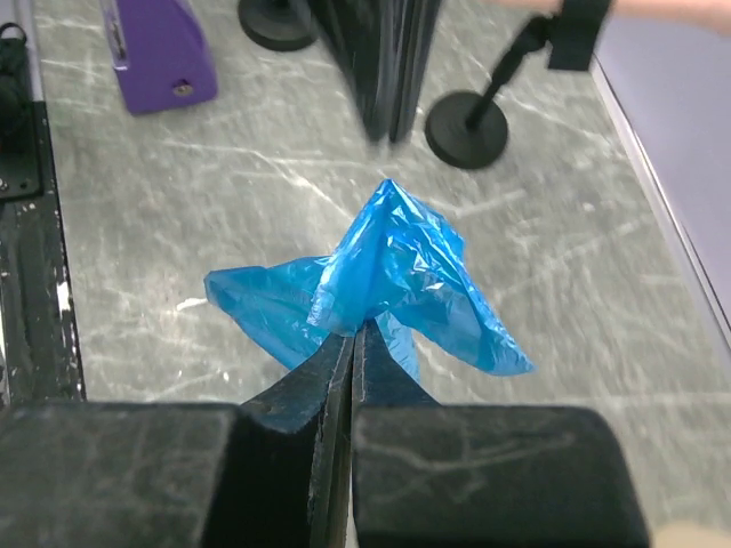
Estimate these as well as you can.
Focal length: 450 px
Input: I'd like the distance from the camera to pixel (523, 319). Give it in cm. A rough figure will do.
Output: Roughly 53 cm
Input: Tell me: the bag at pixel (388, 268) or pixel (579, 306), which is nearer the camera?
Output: The bag at pixel (388, 268)
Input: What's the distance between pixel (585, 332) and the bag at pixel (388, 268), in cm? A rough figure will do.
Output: Roughly 48 cm
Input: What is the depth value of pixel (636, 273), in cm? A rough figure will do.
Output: Roughly 57 cm
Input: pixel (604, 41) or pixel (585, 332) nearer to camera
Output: Pixel (585, 332)
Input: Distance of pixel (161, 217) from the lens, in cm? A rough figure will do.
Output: Roughly 50 cm
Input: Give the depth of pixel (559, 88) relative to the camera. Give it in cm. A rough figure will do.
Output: Roughly 63 cm
